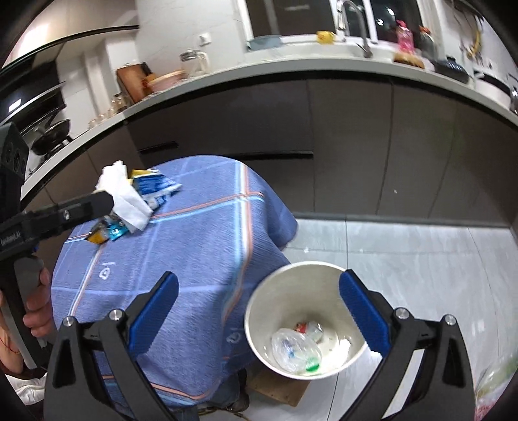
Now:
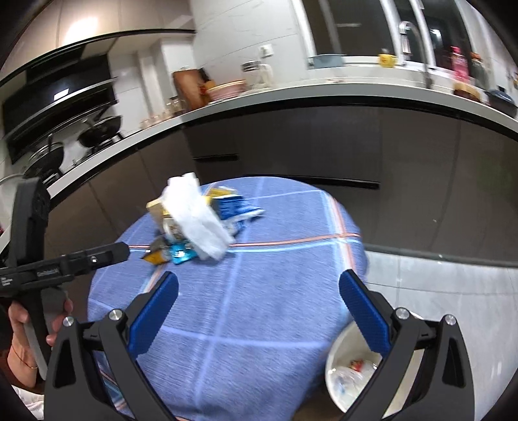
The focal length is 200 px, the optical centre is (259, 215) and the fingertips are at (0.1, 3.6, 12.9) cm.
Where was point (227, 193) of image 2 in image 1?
[147, 172]
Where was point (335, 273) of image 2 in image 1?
[233, 226]
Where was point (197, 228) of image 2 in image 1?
[123, 205]
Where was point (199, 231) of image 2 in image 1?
[125, 207]
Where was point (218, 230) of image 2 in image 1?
[139, 204]
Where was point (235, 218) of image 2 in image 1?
[156, 193]
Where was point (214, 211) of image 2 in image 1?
[135, 188]
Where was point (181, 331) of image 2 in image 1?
[114, 292]
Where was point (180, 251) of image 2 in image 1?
[116, 229]
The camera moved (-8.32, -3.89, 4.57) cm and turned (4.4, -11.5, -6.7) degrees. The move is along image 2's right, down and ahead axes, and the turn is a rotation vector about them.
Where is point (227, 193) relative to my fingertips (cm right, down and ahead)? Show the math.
Same point in image 1: (147, 172)
Lens distortion: too large to triangulate
Estimated depth ≈ 34.1 cm
Right of the camera ≈ -5.6 cm
Down from the camera ≈ -3.8 cm
From the fingertips = (right, down, depth) − fingertips = (-5.6, -3.8, 34.1) − (0.1, 3.6, 12.9) = (-5.7, -7.4, 21.2) cm
Between the fingers? no
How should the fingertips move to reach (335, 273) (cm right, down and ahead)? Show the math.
Same point in image 1: (233, 226)
Lens distortion: too large to triangulate
Estimated depth ≈ 24.0 cm
Right of the camera ≈ 10.0 cm
Down from the camera ≈ 7.5 cm
From the fingertips = (right, down, depth) − fingertips = (10.0, 7.5, 24.0) − (0.1, 3.6, 12.9) = (9.9, 3.9, 11.1) cm
Between the fingers? no
